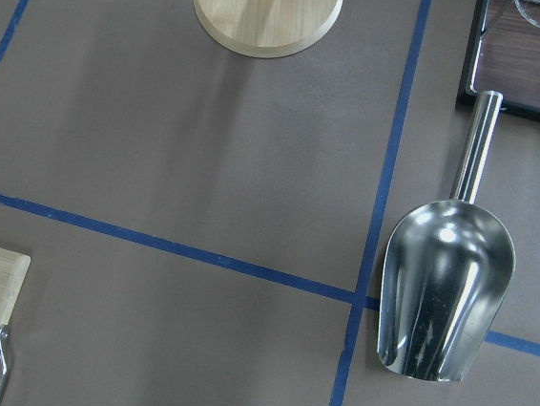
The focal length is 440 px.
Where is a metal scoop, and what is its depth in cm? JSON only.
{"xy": [450, 257], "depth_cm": 35.5}
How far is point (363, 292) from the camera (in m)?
0.380
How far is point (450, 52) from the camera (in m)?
0.427
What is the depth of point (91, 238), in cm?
40.0
